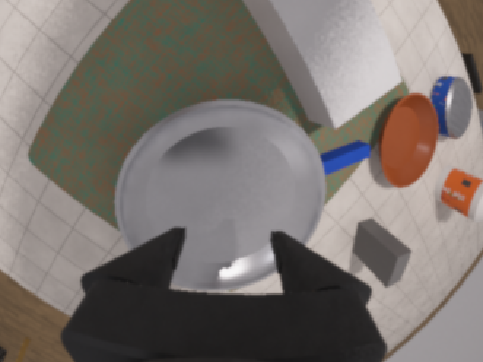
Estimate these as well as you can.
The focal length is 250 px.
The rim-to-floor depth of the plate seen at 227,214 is 20 mm.
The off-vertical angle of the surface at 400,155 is 90 deg.
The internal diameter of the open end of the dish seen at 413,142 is 107 mm.
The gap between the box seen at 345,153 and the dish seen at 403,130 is 14 mm.
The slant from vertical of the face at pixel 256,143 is 90 deg.
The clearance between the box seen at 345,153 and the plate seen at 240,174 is 4 mm.
